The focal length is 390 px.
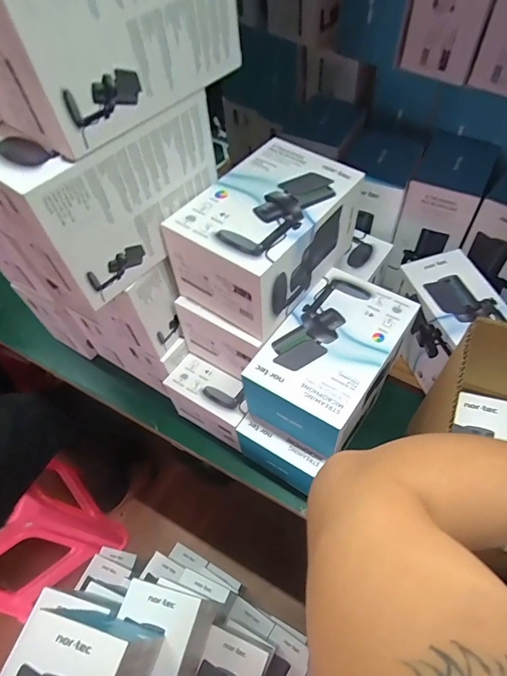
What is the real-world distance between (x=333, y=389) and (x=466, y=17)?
0.59m

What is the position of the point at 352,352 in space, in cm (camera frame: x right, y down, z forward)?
(13.4, 2.5, 52.0)

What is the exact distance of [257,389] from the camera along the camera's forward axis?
0.51 m

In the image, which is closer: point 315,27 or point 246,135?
point 315,27

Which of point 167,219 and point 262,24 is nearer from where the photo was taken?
point 167,219

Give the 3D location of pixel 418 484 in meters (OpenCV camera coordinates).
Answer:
(0.105, 0.094, 0.230)

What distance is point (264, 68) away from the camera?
3.062 feet

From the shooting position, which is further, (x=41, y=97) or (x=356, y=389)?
(x=356, y=389)

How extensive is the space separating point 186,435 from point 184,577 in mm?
359

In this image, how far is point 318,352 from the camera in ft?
1.72

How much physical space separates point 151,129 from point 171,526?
46.83 inches

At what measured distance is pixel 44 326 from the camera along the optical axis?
0.85 m

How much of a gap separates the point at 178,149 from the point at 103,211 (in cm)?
11.5

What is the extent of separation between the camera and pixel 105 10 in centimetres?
37.8

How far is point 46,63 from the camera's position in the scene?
1.186 ft

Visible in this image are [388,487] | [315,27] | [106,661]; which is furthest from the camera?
[315,27]

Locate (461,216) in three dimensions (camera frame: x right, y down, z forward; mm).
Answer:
(343, -189, 672)

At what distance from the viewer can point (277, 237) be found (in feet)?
1.59

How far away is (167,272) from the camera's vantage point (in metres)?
0.58

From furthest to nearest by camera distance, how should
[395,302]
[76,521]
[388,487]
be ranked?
[76,521] > [395,302] > [388,487]

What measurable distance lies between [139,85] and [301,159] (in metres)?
0.23

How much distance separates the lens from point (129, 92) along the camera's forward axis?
1.385 feet

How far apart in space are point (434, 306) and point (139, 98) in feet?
1.55
